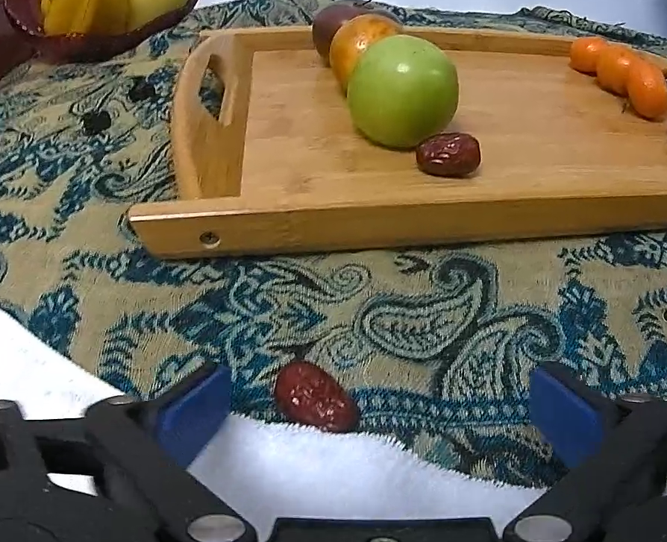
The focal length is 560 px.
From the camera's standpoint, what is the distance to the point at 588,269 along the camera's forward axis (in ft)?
0.78

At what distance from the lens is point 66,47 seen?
0.46m

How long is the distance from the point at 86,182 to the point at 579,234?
259mm

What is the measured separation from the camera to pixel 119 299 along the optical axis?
219mm

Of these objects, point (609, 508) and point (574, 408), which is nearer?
point (609, 508)

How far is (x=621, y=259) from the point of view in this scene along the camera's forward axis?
9.50 inches

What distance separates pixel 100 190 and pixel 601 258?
25.4 centimetres

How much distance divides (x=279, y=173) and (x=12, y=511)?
0.747 ft

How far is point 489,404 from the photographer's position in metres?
0.19

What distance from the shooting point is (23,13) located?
45.3cm

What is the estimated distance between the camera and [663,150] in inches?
12.05

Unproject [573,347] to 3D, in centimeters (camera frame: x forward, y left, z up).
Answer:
(20.6, -9.5, -3.2)

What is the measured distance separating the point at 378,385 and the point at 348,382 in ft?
0.03

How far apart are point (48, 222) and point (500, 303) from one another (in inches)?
8.71

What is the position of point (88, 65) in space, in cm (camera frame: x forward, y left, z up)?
(46.4, 23.5, 18.8)

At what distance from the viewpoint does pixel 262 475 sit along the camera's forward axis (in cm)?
15.5

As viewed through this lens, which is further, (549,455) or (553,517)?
(549,455)

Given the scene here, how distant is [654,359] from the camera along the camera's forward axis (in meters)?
0.20

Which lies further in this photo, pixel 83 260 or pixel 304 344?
pixel 83 260

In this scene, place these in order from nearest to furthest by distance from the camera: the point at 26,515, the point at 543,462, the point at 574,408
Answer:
the point at 26,515, the point at 574,408, the point at 543,462

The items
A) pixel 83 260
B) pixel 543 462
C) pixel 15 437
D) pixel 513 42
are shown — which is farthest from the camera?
pixel 513 42

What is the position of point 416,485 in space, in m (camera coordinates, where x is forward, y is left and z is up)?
(0.157, -0.024, -0.065)

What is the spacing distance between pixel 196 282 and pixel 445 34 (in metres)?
0.31
